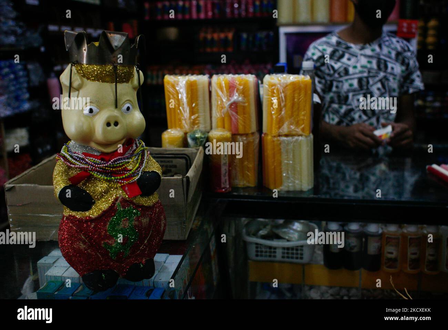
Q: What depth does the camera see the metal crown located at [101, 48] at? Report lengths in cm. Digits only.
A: 102.9
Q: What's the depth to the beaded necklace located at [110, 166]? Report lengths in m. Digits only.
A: 1.054
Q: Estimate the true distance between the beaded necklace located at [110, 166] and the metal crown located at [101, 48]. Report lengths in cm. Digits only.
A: 19.5
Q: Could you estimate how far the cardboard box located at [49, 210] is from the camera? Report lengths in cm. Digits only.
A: 126.8
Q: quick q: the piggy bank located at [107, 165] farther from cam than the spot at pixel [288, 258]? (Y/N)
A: N
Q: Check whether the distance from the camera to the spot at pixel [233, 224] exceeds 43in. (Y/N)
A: Y
